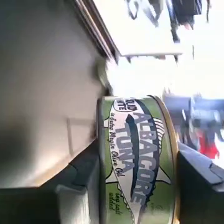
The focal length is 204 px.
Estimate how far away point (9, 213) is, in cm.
3.5
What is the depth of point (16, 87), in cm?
37.3
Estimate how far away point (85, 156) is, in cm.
8.1
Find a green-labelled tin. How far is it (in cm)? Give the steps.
Pixel: (133, 155)
Edge pixels: (101, 161), (176, 159)
Span in the image = sqrt((176 - 101)^2 + (161 - 159)^2) = 75 px
True span ≈ 3.1 cm
Distance = focal length * true span / span in the image = 204 * 3.1 / 75 = 8.4 cm
